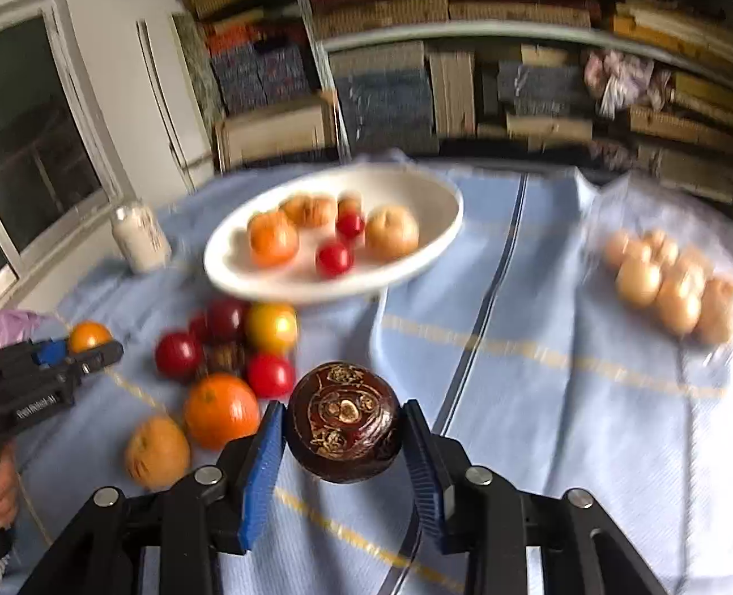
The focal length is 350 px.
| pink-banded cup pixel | not in view |
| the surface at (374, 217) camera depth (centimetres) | 28.6 |
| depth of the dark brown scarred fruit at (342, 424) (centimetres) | 10.1 |
